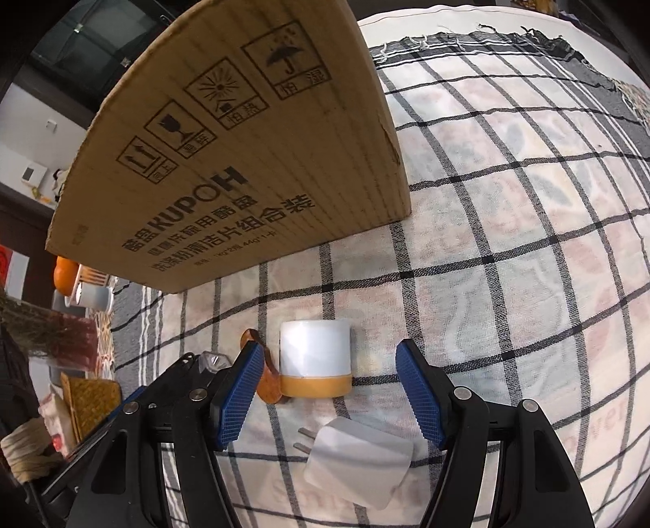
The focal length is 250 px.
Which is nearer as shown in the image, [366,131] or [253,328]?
[366,131]

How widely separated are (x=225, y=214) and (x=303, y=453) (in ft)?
0.52

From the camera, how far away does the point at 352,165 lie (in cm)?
9.7

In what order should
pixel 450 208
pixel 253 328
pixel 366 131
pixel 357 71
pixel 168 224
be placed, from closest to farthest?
pixel 357 71, pixel 366 131, pixel 168 224, pixel 450 208, pixel 253 328

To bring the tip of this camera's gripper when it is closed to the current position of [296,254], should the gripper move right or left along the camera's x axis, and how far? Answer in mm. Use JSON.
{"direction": "left", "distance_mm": 24}

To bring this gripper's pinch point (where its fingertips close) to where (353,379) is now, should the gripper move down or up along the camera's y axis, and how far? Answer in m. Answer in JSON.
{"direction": "down", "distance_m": 0.024}

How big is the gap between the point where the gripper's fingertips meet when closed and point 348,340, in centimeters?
1.0

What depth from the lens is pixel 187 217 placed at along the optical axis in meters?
0.11

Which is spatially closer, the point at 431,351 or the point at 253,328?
the point at 431,351

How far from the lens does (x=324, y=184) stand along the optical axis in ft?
0.35

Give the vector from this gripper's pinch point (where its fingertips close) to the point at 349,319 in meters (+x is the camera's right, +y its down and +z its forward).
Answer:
(0.012, -0.012, 0.023)

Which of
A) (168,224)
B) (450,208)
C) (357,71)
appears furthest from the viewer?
(450,208)

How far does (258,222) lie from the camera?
12.8 centimetres

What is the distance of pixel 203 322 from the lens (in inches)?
7.92

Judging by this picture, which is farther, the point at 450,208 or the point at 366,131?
the point at 450,208

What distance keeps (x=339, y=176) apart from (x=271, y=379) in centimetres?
12.8

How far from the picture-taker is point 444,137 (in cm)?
15.5

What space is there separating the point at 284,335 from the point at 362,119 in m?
0.10

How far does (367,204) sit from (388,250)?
0.04 m

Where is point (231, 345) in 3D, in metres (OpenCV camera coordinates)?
(-0.077, 0.052, 0.183)

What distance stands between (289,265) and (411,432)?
5.40 inches

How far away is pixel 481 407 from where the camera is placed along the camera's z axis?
64mm

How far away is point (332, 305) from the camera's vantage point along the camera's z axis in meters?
0.16

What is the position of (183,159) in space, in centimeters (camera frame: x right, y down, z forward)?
(-5.5, -4.5, 7.5)

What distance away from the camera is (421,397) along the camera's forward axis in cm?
8.2

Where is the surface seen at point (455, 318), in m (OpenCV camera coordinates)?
(0.071, 0.022, 0.128)

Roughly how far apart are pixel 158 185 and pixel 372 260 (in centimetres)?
12.6
